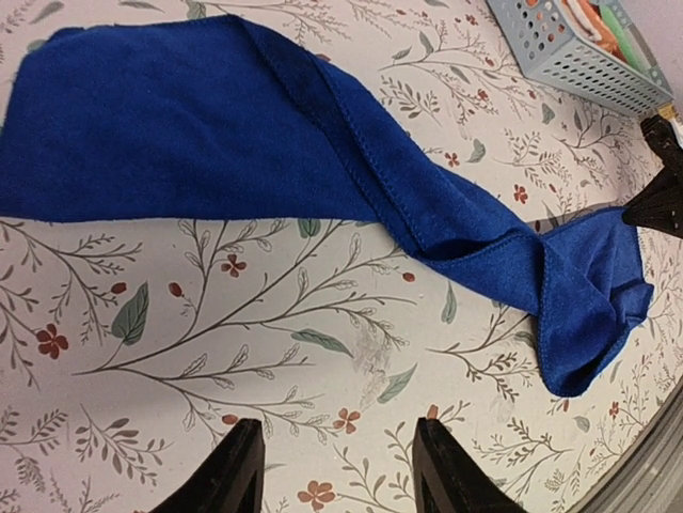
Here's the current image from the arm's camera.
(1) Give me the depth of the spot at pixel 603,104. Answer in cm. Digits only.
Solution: 35.5
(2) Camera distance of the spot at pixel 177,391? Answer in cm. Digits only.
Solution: 16.1
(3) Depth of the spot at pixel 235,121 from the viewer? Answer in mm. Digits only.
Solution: 198
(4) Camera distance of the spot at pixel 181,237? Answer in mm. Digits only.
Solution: 180
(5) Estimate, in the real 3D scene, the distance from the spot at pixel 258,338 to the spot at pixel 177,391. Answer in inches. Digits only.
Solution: 2.0
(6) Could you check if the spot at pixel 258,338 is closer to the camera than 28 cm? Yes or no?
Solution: Yes.
